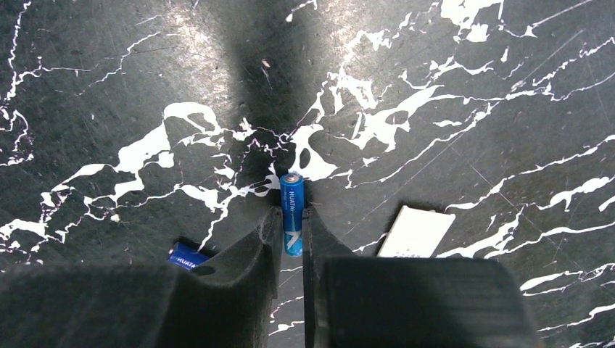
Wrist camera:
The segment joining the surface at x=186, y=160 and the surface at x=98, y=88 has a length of 0.041 meters.
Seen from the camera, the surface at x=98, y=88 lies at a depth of 0.116 meters.
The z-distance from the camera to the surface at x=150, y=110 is 0.122 meters.
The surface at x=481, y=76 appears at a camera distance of 0.124 meters.
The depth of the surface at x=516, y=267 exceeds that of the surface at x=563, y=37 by 0.072 meters.
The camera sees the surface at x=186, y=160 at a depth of 0.135 meters.
